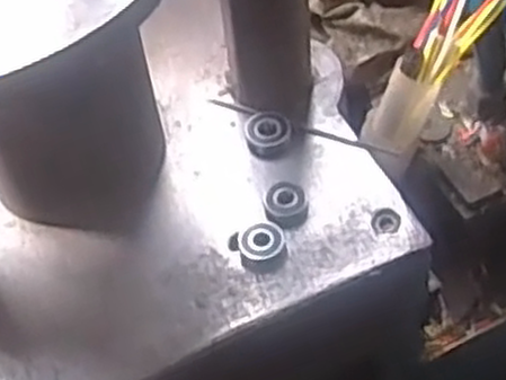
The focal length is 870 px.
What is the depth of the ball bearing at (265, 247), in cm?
58.4
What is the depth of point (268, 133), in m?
0.642
